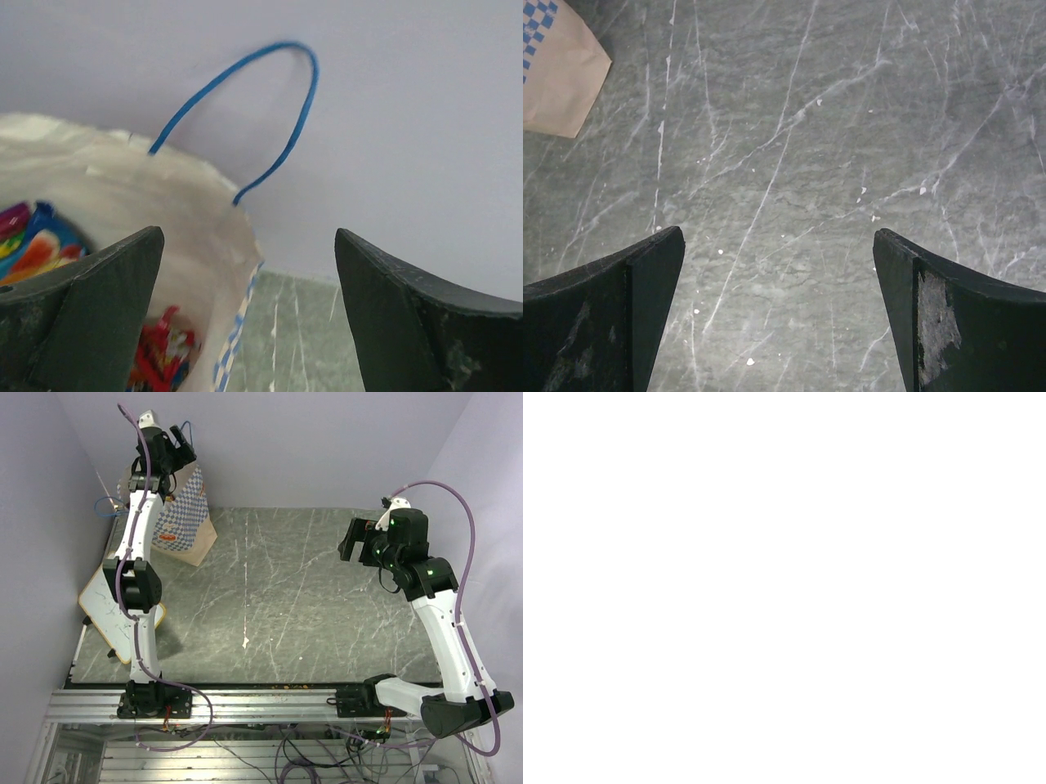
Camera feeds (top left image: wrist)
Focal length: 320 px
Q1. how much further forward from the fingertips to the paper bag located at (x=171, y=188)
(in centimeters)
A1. Around 9.1 centimetres to go.

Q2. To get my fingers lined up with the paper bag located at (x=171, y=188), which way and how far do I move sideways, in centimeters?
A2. Roughly 7.4 centimetres to the left.

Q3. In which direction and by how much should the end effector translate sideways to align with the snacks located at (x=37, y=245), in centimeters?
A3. Maybe 18.6 centimetres to the left.

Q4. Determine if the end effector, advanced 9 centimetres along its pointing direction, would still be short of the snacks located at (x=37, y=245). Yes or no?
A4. no

